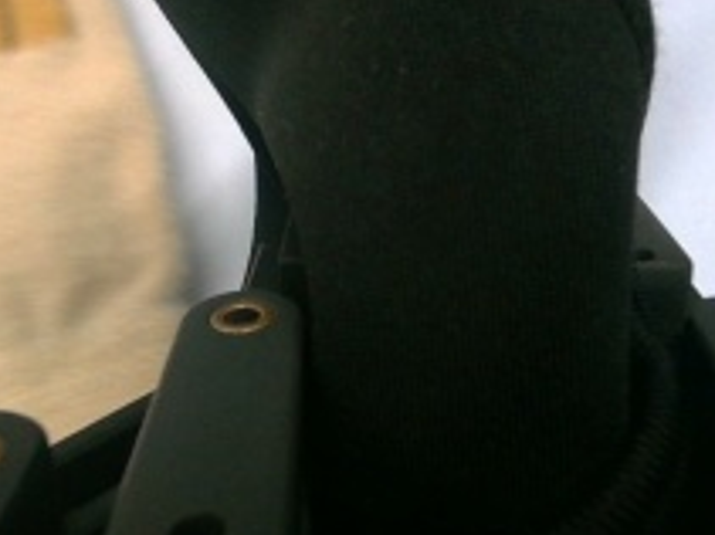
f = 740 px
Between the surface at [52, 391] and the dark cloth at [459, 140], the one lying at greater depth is the surface at [52, 391].
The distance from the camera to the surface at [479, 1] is 69 millimeters.
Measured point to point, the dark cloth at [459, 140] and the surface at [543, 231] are 12 millimeters apart.
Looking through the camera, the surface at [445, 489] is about 74 millimeters away.
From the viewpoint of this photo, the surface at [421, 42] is 70 millimeters away.
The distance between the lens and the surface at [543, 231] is 70 millimeters.
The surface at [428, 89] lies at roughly 70 millimeters from the camera.
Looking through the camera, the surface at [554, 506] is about 72 millimeters away.
